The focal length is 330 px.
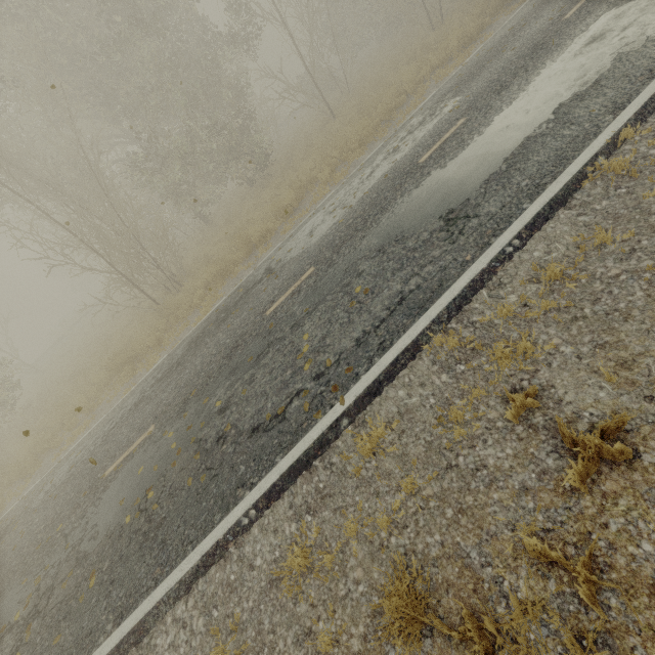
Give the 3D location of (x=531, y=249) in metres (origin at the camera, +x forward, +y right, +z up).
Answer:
(4.27, 2.66, 1.02)

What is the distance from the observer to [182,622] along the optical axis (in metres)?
3.89

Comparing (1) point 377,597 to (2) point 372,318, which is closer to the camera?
(1) point 377,597

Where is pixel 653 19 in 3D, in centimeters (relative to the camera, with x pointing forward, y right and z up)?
(561, 558, 527)

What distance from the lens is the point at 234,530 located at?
4.19 m

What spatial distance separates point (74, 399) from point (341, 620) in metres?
15.2

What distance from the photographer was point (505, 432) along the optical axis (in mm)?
3105

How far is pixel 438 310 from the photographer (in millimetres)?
4418

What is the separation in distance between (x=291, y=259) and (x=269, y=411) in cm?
476

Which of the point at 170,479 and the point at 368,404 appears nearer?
the point at 368,404

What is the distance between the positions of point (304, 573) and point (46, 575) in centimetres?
586

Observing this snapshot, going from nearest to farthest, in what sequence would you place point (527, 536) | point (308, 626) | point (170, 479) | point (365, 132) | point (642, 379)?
point (527, 536) < point (642, 379) < point (308, 626) < point (170, 479) < point (365, 132)

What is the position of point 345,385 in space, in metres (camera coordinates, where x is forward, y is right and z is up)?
(4.56, 0.25, -0.81)

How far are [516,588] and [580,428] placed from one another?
4.45 ft

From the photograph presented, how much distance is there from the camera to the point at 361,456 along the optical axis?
3869 millimetres

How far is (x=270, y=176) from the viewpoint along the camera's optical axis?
778 inches

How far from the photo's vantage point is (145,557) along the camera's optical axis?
15.6ft

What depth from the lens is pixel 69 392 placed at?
51.3ft

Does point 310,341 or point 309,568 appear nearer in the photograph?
point 309,568

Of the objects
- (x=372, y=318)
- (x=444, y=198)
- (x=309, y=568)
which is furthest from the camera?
(x=444, y=198)

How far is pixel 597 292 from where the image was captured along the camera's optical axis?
3.43 metres

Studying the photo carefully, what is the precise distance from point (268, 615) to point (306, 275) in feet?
18.9

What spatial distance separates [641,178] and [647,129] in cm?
90
